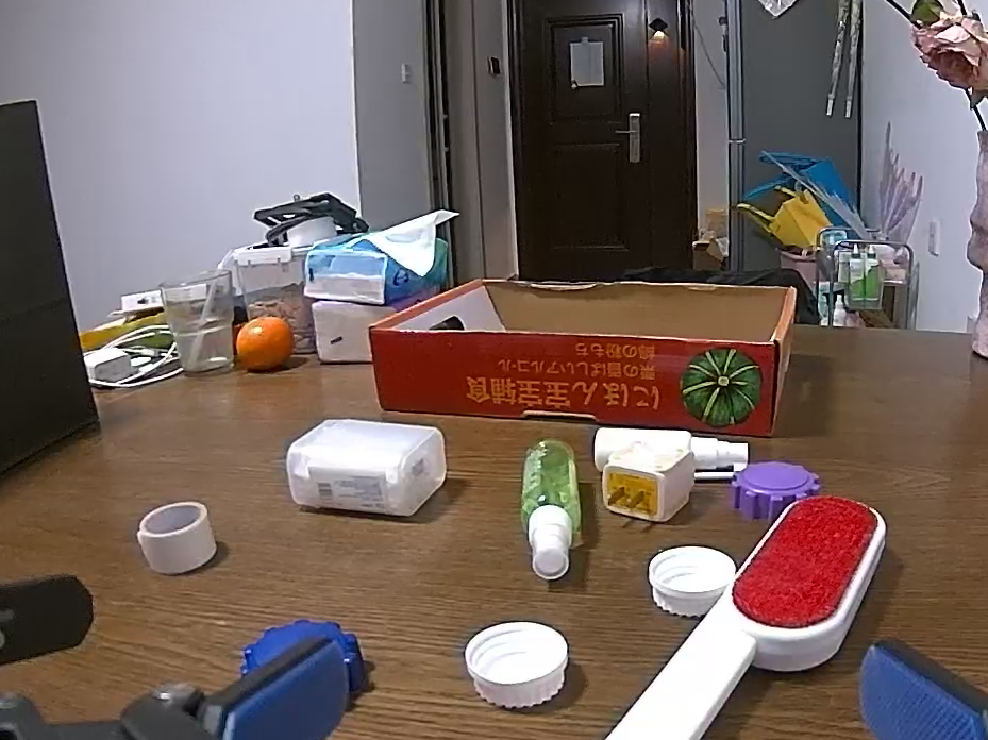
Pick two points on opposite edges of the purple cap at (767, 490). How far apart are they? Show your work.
True span ≈ 5.2 cm
Edge pixels: (731, 490), (819, 490)
Span in pixels = 819 - 731 = 88 px
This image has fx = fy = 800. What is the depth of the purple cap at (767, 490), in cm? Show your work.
Depth = focal length × true span / span in pixels = 800 × 5.2 / 88 = 47.3 cm
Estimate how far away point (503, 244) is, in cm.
489.7
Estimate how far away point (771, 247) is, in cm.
312.6
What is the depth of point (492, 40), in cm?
441.8
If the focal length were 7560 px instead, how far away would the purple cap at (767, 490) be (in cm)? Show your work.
Depth = focal length × true span / span in pixels = 7560 × 5.2 / 88 = 446.7 cm
